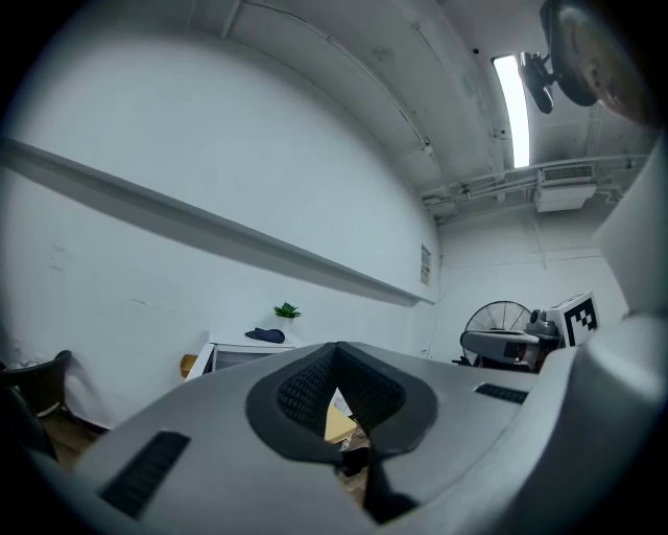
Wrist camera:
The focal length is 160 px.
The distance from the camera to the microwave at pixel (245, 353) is 52.9cm.
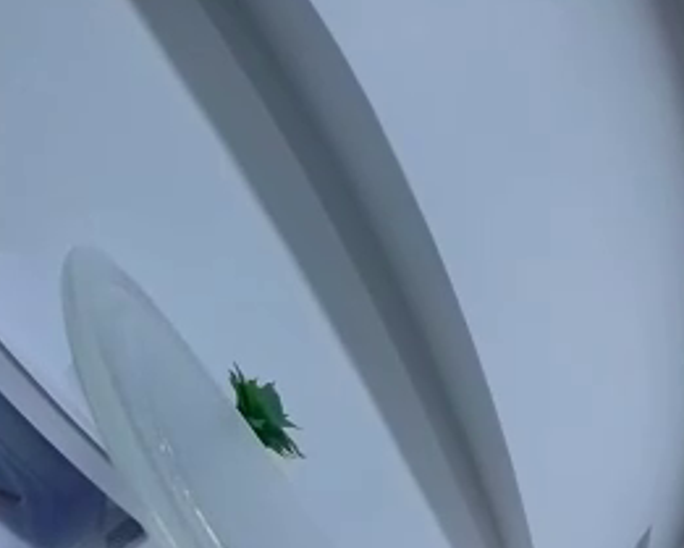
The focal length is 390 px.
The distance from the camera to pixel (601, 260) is 89.1cm.
